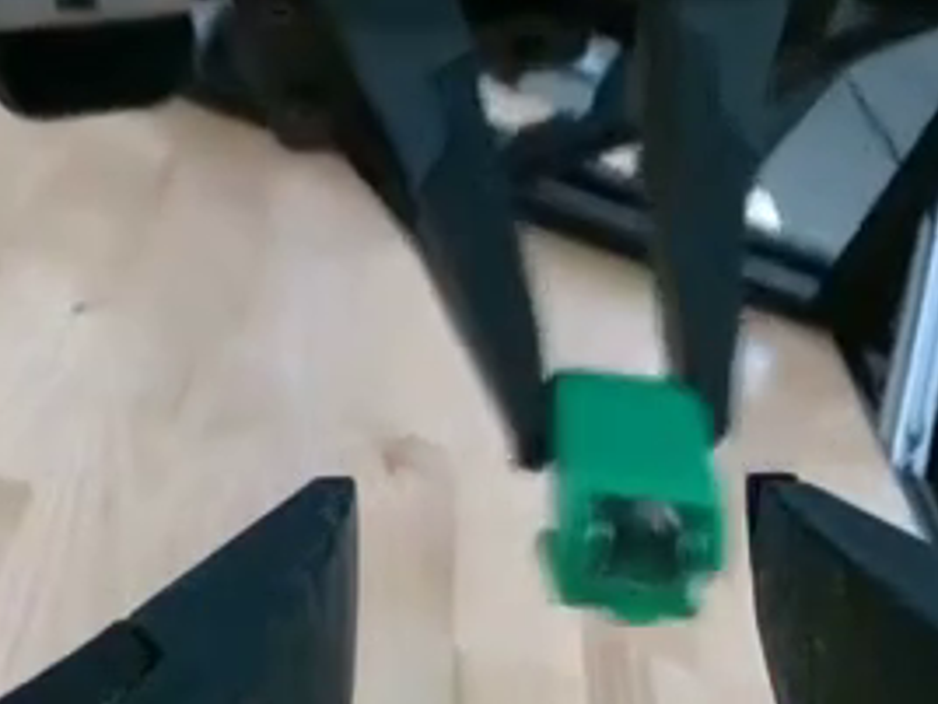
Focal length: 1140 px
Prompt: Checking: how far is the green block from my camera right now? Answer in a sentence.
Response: The green block sits 4.6 inches from the camera.

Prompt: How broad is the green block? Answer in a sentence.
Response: Width-wise, the green block comes in at 0.7 inches.

